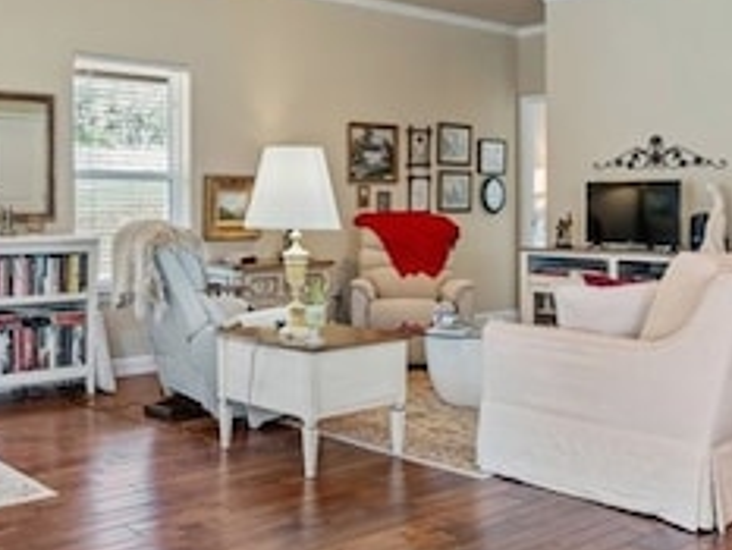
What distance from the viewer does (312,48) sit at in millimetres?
7341

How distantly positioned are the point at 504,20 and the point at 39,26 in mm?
4693

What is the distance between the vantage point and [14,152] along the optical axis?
5.48 meters

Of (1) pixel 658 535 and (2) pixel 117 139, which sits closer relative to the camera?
(1) pixel 658 535

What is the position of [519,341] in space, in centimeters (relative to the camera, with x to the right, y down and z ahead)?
(59, 26, 404)

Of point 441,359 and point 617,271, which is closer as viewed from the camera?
point 441,359

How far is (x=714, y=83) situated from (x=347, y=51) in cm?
261

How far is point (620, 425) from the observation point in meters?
3.81

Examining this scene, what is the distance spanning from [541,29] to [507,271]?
7.36ft

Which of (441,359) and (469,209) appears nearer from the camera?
(441,359)

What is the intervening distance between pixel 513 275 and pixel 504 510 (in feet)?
18.6

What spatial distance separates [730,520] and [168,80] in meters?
4.37

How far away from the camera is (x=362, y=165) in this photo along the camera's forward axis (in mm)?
7773

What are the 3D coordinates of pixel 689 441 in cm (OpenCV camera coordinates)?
(110, 57, 364)

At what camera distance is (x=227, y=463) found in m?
4.22

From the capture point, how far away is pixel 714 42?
6967mm

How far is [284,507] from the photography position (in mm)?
3646

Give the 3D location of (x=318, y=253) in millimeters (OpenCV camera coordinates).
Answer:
(-395, -178, 7395)

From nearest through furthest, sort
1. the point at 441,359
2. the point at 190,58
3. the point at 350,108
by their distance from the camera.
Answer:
the point at 441,359, the point at 190,58, the point at 350,108

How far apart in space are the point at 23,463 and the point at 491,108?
6.11 metres

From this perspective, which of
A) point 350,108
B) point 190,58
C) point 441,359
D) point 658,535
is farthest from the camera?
point 350,108

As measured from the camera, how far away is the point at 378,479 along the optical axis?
4067 millimetres

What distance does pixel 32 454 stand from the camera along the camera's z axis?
13.9 ft
